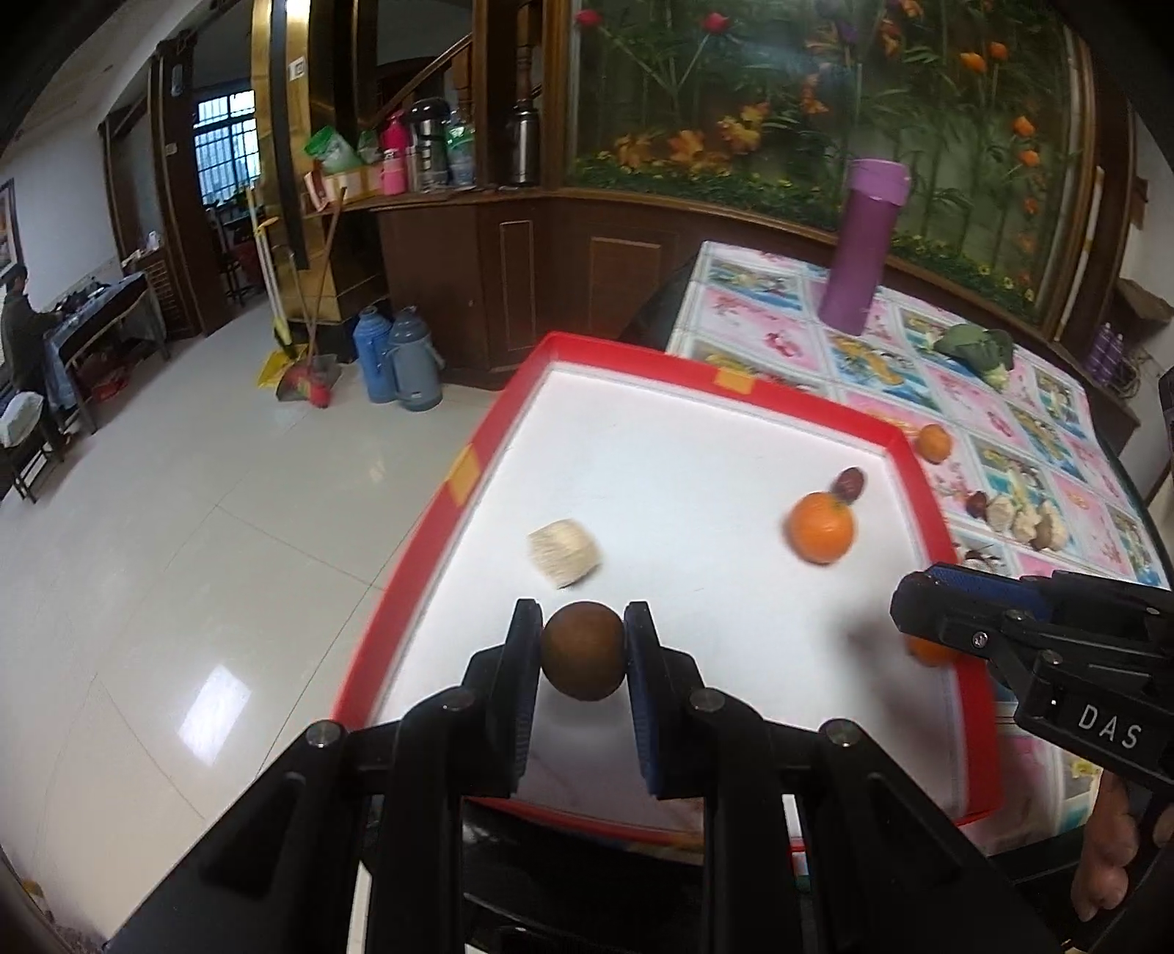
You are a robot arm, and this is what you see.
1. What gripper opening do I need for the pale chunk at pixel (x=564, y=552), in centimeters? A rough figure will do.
3cm
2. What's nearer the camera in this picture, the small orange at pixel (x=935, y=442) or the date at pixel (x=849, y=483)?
The date
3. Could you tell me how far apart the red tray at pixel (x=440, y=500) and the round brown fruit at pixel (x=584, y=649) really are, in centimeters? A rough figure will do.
10cm
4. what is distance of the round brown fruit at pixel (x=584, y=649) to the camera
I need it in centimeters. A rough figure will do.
11cm
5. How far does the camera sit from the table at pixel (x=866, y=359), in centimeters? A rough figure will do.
41cm
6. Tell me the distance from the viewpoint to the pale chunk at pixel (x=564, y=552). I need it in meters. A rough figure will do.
0.17m
